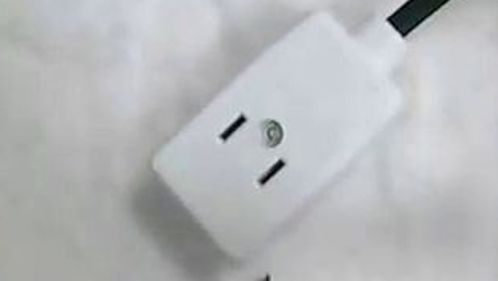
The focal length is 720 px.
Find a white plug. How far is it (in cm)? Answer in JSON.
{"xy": [312, 101], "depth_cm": 12.7}
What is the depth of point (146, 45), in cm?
14.8
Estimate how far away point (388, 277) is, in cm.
14.4
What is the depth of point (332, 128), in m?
0.127
